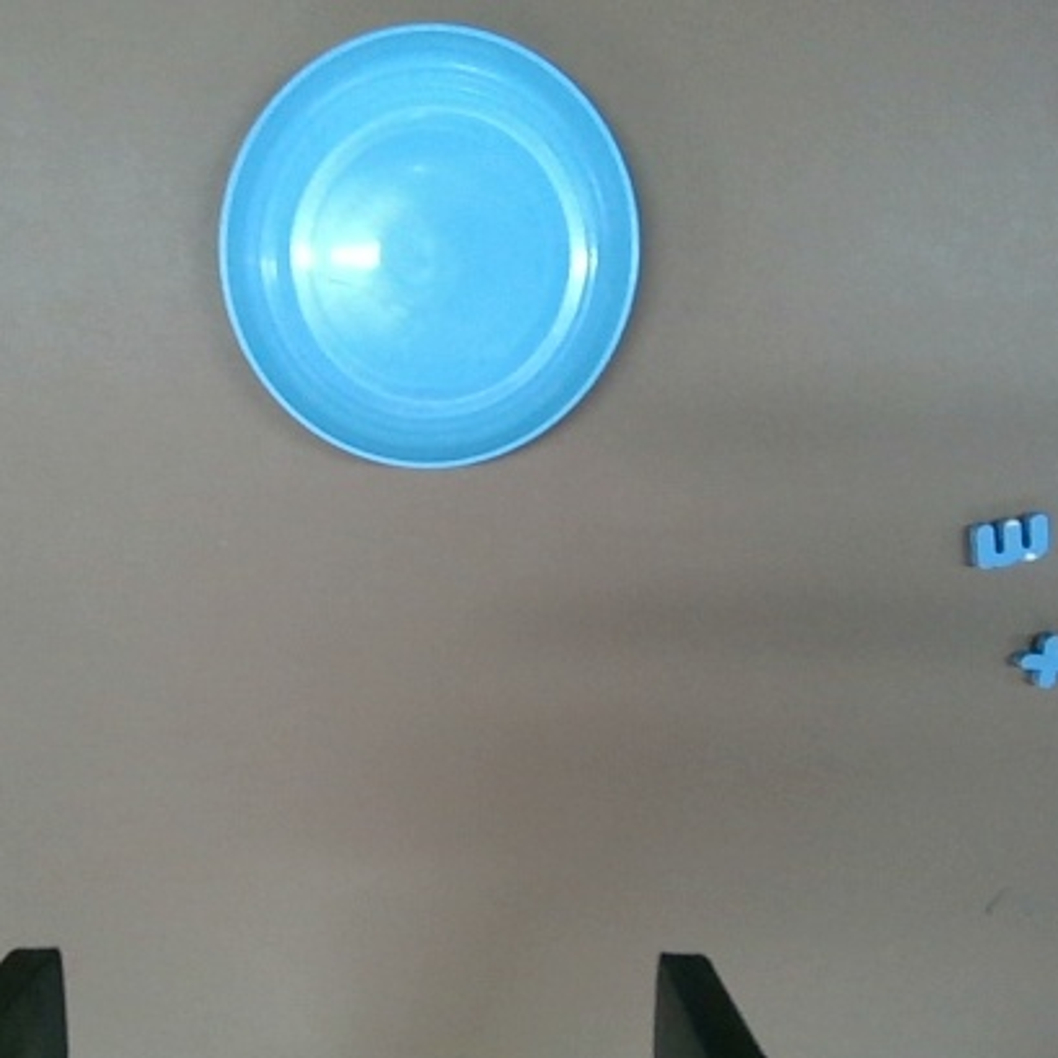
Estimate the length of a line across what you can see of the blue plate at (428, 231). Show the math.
True size ≈ 19.8 cm
Edges: (221, 247), (637, 247)
Size in pixels = 637 − 221 = 416 px
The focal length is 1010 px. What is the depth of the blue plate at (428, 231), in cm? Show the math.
Distance from the camera = focal length × true size ÷ size in pixels = 1010 × 19.8 ÷ 416 = 48.1 cm
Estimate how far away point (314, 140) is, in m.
0.474
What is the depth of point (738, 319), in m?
0.501
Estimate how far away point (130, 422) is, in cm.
52.8
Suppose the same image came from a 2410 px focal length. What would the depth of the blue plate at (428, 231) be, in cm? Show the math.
Distance from the camera = focal length × true size ÷ size in pixels = 2410 × 19.8 ÷ 416 = 114.7 cm
